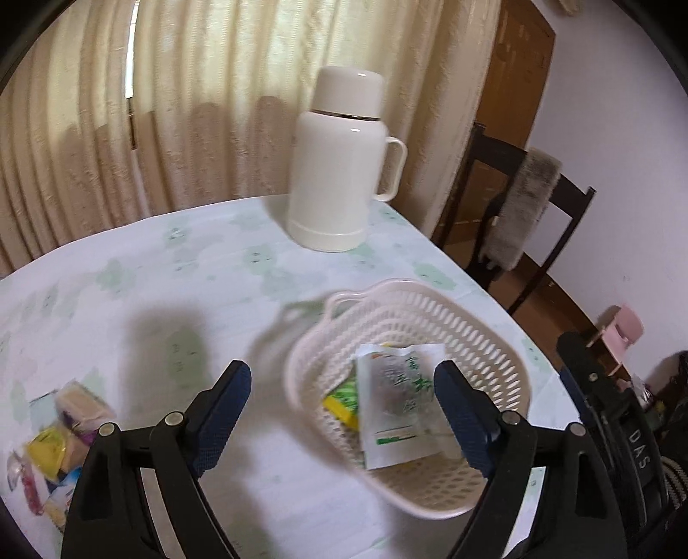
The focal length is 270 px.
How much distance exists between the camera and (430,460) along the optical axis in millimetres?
168

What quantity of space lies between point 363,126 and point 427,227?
3.610ft

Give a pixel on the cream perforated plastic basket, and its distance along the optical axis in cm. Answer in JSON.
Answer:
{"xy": [473, 327], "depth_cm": 21.3}

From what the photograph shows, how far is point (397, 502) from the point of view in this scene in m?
0.103

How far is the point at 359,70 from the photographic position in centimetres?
22.1

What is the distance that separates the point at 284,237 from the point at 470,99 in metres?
1.080

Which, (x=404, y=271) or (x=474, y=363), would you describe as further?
(x=404, y=271)

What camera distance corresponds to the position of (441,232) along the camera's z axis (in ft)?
2.760

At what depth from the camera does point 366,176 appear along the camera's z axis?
1.007 ft

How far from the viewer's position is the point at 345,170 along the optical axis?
29.0 cm

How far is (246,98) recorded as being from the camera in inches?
21.94

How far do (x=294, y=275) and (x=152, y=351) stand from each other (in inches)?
7.41

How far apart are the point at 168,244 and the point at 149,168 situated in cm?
52.7

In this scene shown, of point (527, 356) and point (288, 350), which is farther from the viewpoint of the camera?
point (527, 356)

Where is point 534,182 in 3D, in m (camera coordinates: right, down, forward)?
(0.517, -0.294, 0.528)

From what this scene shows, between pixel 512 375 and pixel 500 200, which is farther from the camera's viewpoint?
pixel 500 200

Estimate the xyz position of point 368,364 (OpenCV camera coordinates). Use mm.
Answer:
(22, 63, 221)

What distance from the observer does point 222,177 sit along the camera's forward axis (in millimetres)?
752
